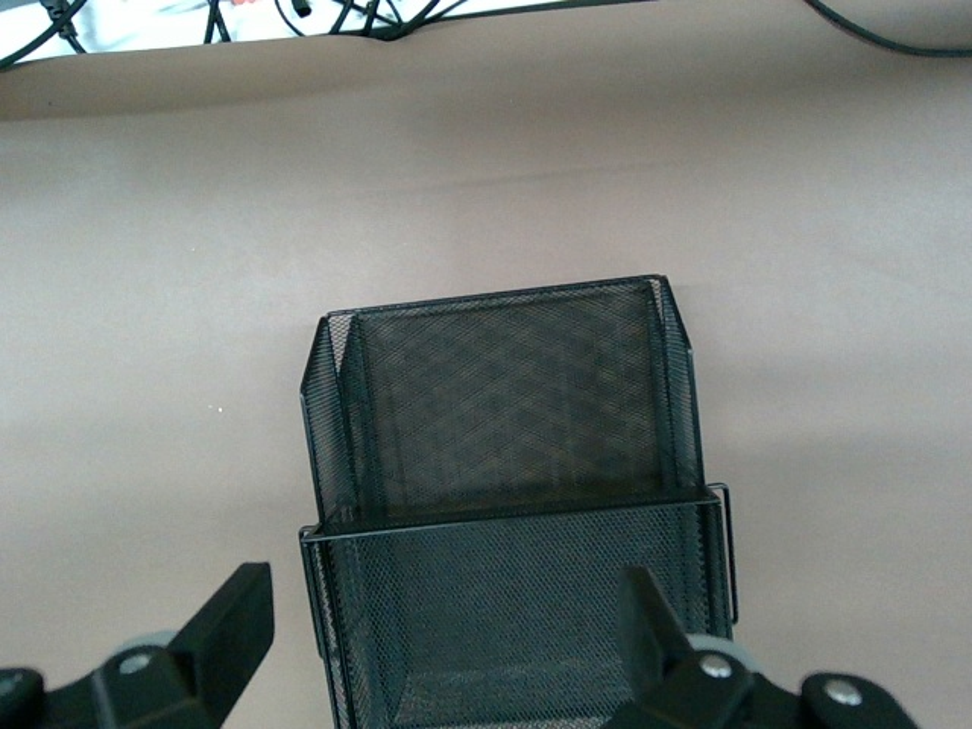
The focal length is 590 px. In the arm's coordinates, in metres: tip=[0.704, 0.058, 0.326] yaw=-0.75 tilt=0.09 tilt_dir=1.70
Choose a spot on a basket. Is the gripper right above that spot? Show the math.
Basket: pixel (504, 439)
Spot straight below the gripper: (502, 416)
Offset right in the image ≈ 0.003 m
Offset up in the image ≈ -0.019 m
Image right, in the arm's axes = (cos(yaw), sin(yaw)) = (cos(-0.75), sin(-0.75)) = (0.732, -0.682)
Image up, in the arm's axes = (-sin(yaw), cos(yaw)) = (0.682, 0.732)
Move = offset right × image right + offset up × image up = 0.003 × (0.732, -0.682) + (-0.019) × (0.682, 0.732) = (-0.011, -0.016) m
New position = tip + move = (0.704, 0.058) + (-0.011, -0.016) = (0.693, 0.042) m
Length of the move = √((-0.011)² + (-0.016)²) = 0.019 m
Lined up (within 0.02 m)? 0.019 < 0.02, so yes
